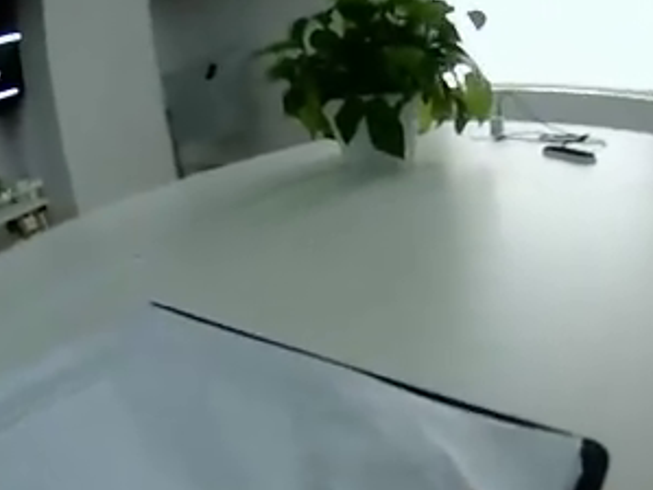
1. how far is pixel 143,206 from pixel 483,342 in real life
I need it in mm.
Around 757 mm.
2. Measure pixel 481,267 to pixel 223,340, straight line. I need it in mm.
Around 181 mm.
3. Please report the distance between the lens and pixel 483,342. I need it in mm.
Around 219 mm.
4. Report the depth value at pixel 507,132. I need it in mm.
Around 1241 mm.
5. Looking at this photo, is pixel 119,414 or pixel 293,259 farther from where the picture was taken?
Pixel 293,259.
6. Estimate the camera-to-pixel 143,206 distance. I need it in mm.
Around 829 mm.
